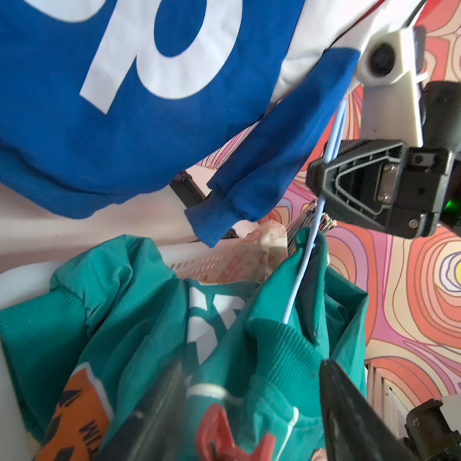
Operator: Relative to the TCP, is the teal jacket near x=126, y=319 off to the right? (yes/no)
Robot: no
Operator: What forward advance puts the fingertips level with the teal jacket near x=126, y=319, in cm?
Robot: 6.1
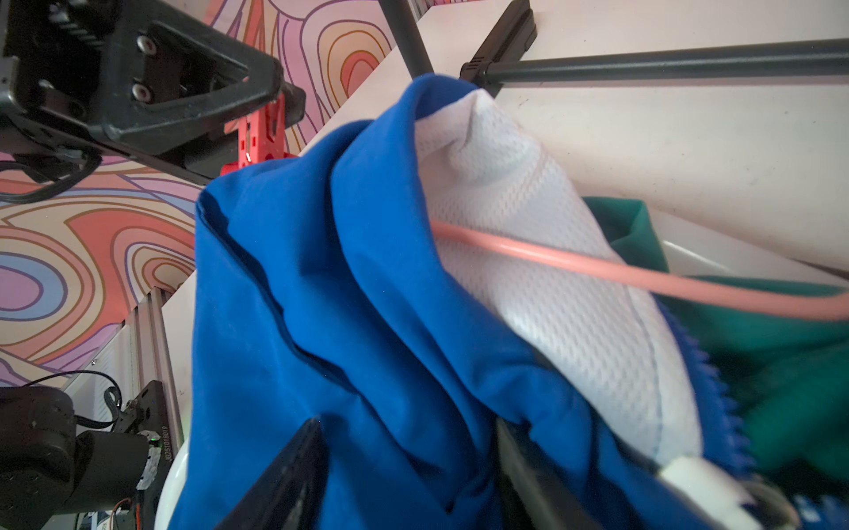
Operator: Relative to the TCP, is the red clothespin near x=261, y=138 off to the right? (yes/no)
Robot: no
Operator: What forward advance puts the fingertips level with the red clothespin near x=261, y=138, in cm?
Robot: 10.2
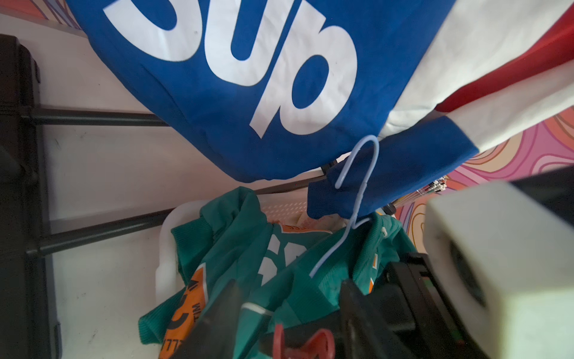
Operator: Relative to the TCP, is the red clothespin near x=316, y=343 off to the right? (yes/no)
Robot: yes
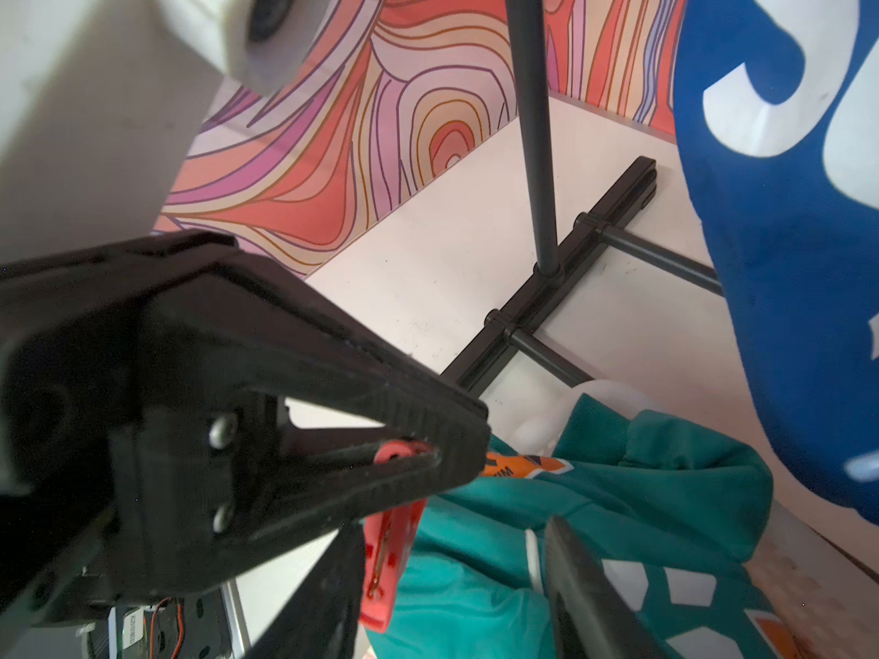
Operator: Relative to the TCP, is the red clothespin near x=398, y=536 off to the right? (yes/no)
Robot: no
